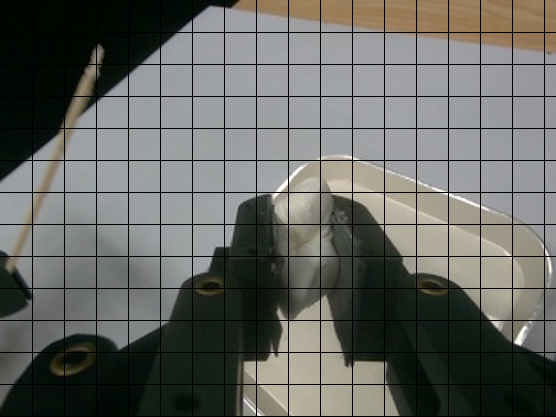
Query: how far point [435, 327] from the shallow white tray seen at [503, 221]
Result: 16.1 centimeters
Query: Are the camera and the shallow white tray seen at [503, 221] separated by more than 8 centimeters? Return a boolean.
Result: true
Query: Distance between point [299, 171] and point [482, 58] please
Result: 16.9 centimeters
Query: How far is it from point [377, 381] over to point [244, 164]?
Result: 18.5 centimeters
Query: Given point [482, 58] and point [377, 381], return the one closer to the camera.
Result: point [377, 381]
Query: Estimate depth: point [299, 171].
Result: 25.4 centimeters
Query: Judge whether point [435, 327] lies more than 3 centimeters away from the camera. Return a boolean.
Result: true
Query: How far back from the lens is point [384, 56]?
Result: 32.7 centimeters
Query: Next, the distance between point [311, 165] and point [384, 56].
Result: 14.2 centimeters
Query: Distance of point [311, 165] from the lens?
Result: 25.6 centimeters
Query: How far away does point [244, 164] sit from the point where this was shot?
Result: 30.3 centimeters
